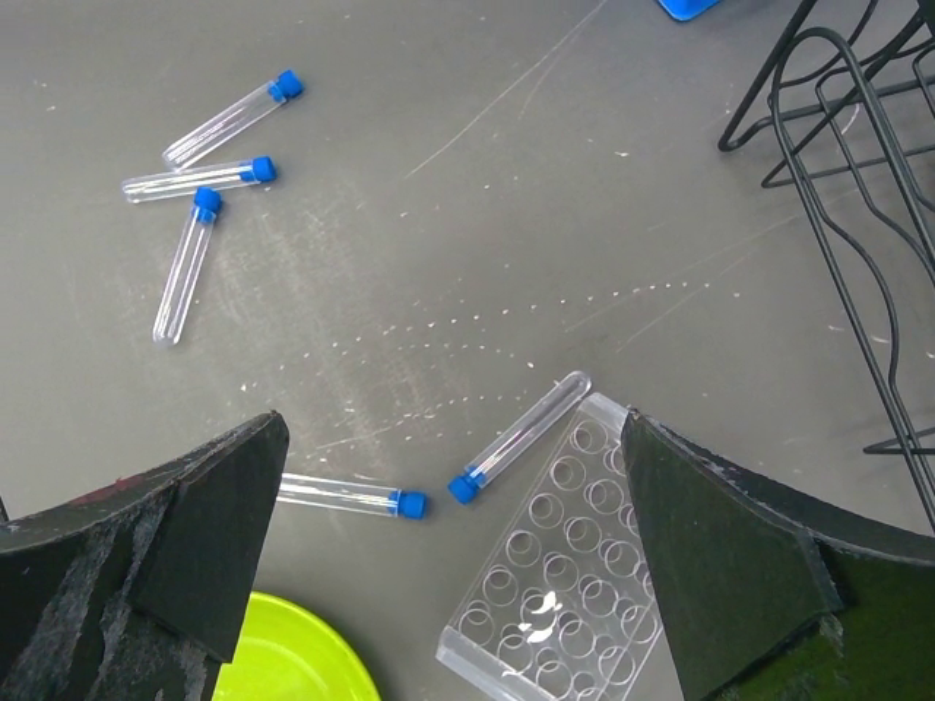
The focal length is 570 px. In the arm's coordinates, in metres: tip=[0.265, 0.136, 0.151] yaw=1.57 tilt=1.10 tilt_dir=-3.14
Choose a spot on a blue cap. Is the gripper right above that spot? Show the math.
Blue cap: pixel (411, 503)
Where the gripper would land: (458, 460)
Gap right in the image ≈ -0.023 m
Gap up in the image ≈ -0.020 m
Image right, in the arm's axes = (cos(yaw), sin(yaw)) = (cos(1.57), sin(1.57)) = (0.001, 1.000)
Image up, in the arm's axes = (-sin(yaw), cos(yaw)) = (-1.000, 0.001)
Move = gap right × image right + gap up × image up = -0.023 × (0.001, 1.000) + (-0.020) × (-1.000, 0.001) = (0.020, -0.023) m
Goal = tip + move = (0.265, 0.136) + (0.020, -0.023) = (0.285, 0.113) m
Length of the move = √(0.020² + (-0.023)²) = 0.030 m
Lined up (within 0.02 m)? 0.030 ≥ 0.02, so no
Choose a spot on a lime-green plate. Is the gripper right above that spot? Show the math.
Lime-green plate: pixel (289, 657)
Where the gripper would land: (458, 460)
Gap right in the image ≈ -0.079 m
Gap up in the image ≈ -0.091 m
Image right, in the arm's axes = (cos(yaw), sin(yaw)) = (cos(1.57), sin(1.57)) = (0.001, 1.000)
Image up, in the arm's axes = (-sin(yaw), cos(yaw)) = (-1.000, 0.001)
Move = gap right × image right + gap up × image up = -0.079 × (0.001, 1.000) + (-0.091) × (-1.000, 0.001) = (0.091, -0.079) m
Goal = tip + move = (0.265, 0.136) + (0.091, -0.079) = (0.356, 0.057) m
Length of the move = √(0.091² + (-0.079)²) = 0.121 m
Lined up (within 0.02 m)? 0.121 ≥ 0.02, so no
